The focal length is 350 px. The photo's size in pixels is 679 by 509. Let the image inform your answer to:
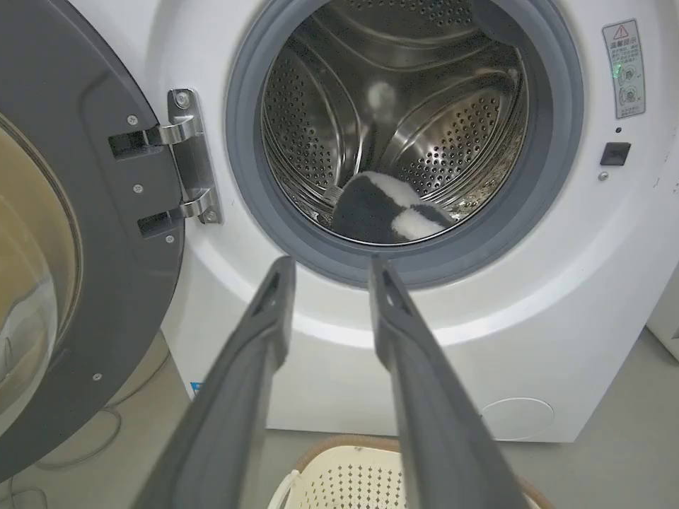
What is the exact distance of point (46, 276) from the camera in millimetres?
216

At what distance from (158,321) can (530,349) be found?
1.435ft

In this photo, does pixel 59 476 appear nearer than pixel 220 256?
No

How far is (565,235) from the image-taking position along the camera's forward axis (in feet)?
1.216

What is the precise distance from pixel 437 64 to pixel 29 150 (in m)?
0.614

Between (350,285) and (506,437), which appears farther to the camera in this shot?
(506,437)

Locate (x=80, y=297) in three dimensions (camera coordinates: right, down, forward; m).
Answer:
(-0.227, 0.038, 0.297)

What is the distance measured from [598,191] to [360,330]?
311mm

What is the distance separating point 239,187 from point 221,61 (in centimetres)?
12.2

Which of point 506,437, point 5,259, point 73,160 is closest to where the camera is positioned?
point 5,259

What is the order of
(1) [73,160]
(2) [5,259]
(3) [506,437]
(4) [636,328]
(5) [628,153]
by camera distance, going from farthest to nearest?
(3) [506,437], (4) [636,328], (5) [628,153], (1) [73,160], (2) [5,259]

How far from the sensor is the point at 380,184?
0.576 meters

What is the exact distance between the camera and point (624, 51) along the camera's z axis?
276mm

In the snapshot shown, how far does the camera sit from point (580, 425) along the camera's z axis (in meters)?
0.515

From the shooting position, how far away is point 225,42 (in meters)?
0.300

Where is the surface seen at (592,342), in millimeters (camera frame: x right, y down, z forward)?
(310, 109, 421)

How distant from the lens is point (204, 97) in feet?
1.070

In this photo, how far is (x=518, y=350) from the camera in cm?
43.6

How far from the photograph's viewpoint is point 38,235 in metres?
0.233

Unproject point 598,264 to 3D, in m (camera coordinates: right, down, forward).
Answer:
(0.275, 0.010, 0.364)

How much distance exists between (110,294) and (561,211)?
1.485 feet

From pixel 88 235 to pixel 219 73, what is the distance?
185 mm
